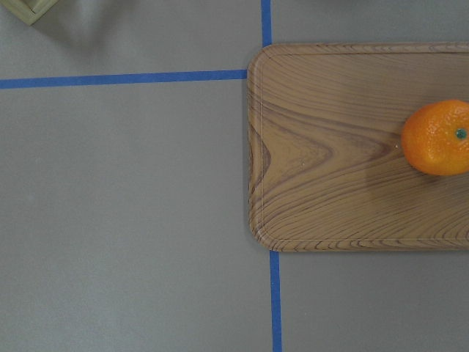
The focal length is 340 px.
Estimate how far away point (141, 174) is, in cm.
36.9
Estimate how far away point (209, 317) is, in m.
0.368
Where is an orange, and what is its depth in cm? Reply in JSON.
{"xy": [434, 137], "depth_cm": 30.7}
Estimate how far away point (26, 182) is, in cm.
37.1
